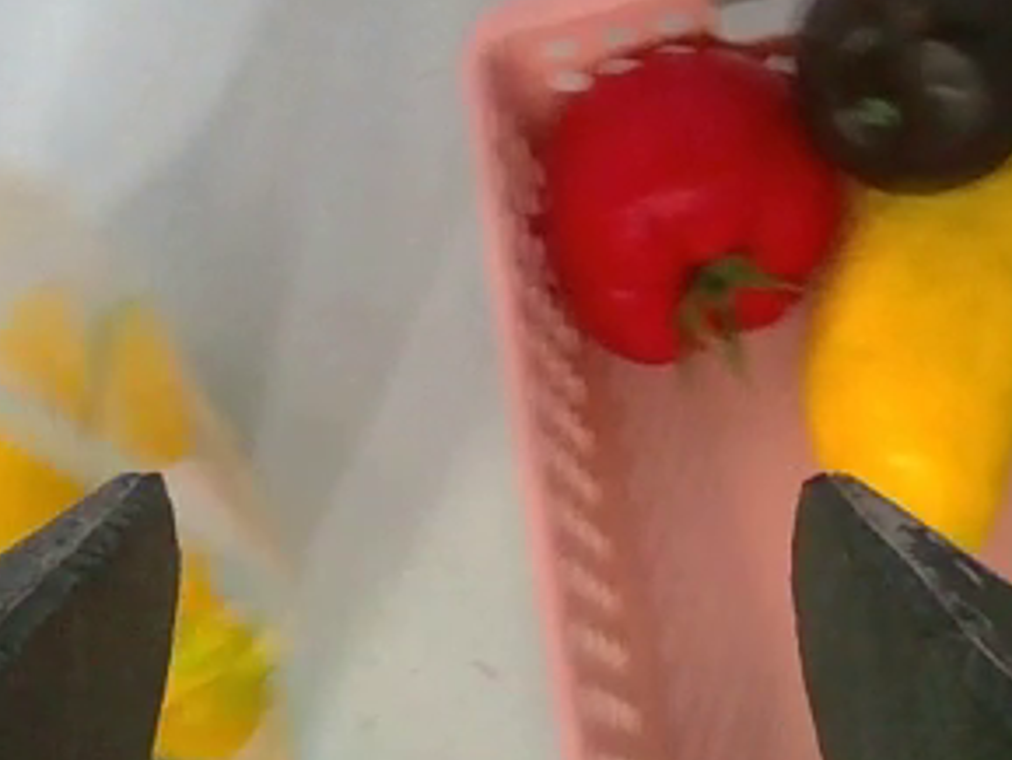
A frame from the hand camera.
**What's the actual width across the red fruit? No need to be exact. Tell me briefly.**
The breadth of the red fruit is about 7 centimeters.

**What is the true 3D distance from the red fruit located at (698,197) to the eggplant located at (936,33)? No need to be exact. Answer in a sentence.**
The Euclidean distance from the red fruit located at (698,197) to the eggplant located at (936,33) measures 7 centimeters.

